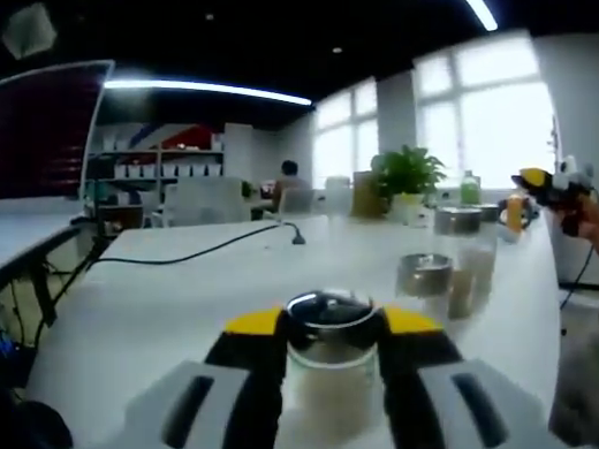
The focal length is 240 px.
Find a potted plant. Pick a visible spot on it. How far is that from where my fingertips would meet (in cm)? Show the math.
Where the fingertips would meet: pixel (329, 295), depth ≈ 12.4 cm
Potted plant: pixel (410, 173), depth ≈ 104.6 cm
Forward = object depth - fingertip depth = 104.6 - 12.4 = 92.2 cm
Right of the fingertips ≈ 35.1 cm
Down from the fingertips ≈ -18.7 cm
Total distance = √(forward² + right² + down²) = √(92.2² + 35.1² + (-18.7)²) = 100.4 cm
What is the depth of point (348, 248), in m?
0.597
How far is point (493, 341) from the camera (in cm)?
16.5
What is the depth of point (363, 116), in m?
3.637
